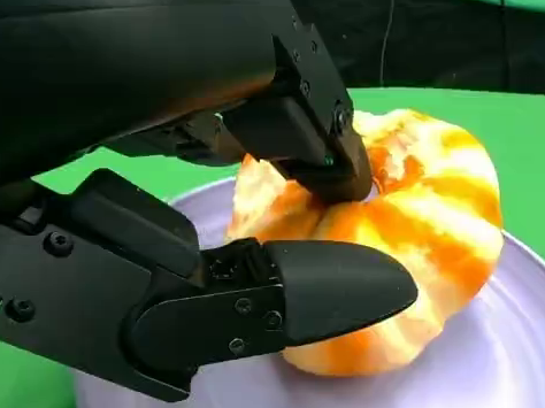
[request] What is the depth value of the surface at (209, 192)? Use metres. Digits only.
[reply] 0.235
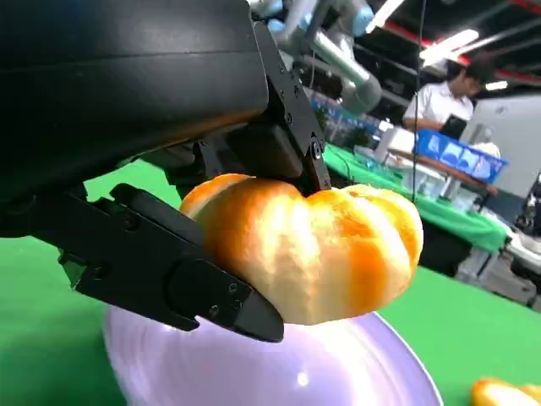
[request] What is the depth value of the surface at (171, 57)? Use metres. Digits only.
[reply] 0.065
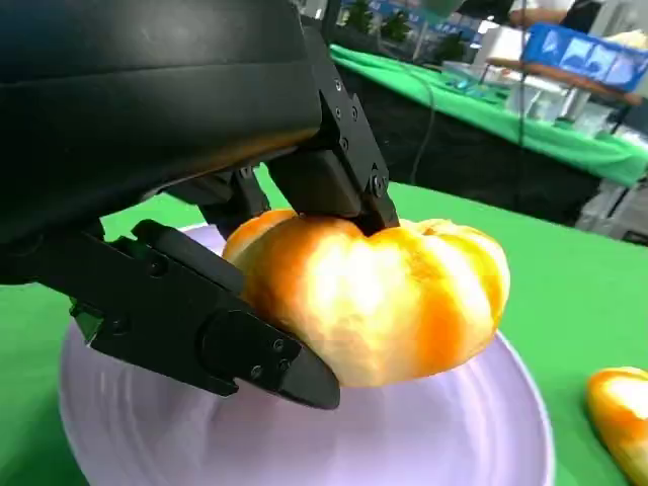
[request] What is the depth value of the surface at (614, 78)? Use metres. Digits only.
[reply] 0.782
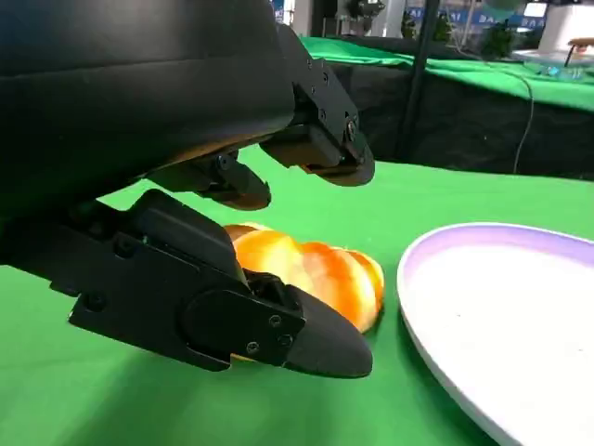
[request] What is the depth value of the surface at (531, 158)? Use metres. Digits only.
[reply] 0.740
